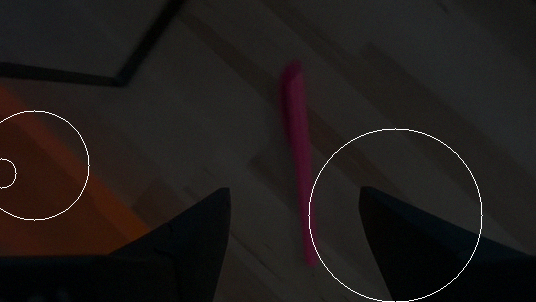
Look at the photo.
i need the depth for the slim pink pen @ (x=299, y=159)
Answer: 0.179 m
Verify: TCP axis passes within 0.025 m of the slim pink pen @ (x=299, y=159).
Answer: Yes
